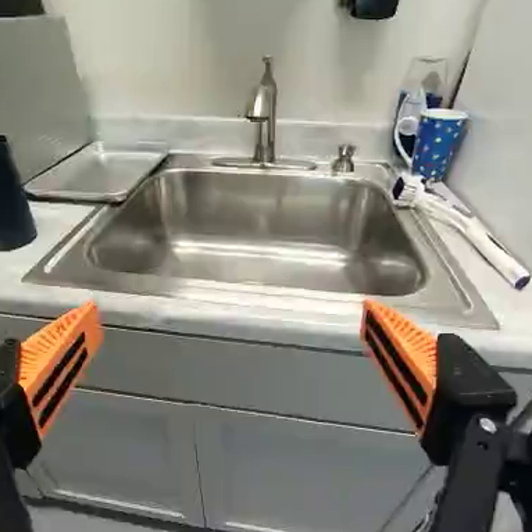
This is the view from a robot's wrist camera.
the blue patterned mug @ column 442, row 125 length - 5.7 inches.
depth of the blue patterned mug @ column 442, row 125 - 26.3 inches.
